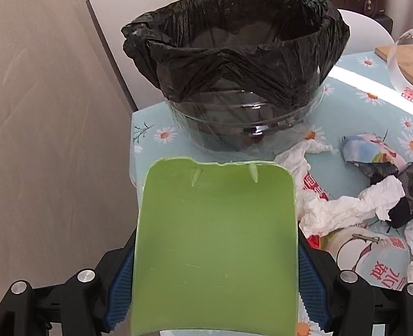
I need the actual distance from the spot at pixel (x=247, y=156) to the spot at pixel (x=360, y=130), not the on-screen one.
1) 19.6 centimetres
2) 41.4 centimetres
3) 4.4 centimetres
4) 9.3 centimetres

1

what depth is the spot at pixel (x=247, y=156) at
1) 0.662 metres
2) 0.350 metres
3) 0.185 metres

2

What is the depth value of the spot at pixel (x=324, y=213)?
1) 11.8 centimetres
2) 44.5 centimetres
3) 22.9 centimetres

3

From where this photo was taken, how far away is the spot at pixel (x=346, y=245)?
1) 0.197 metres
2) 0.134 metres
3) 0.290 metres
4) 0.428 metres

1

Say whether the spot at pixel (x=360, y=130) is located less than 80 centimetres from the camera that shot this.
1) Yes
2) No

1

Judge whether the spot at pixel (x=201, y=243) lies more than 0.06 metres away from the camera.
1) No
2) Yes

2

